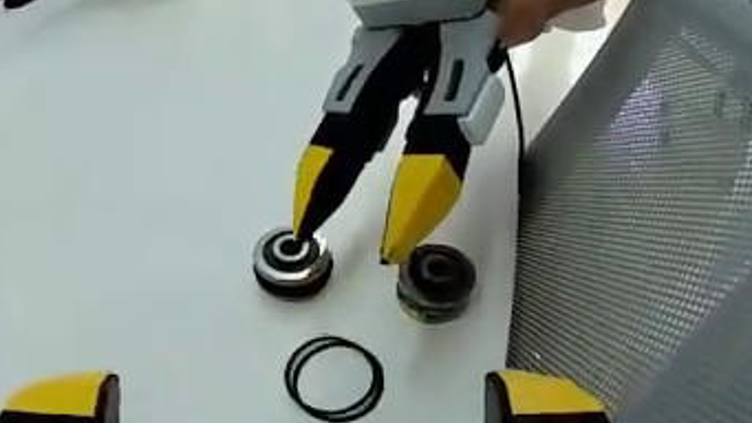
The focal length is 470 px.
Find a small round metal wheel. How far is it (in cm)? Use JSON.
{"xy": [292, 267], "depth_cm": 24.6}
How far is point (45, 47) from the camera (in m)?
0.62
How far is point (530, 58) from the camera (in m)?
0.53
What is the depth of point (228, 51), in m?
0.53
